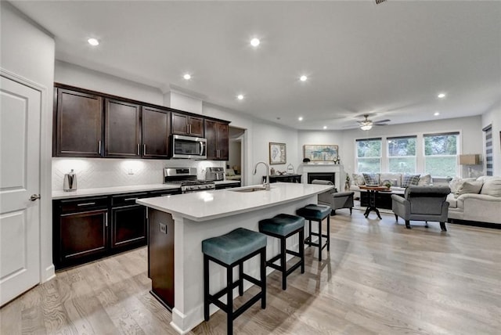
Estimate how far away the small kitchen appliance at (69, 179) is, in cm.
293.8
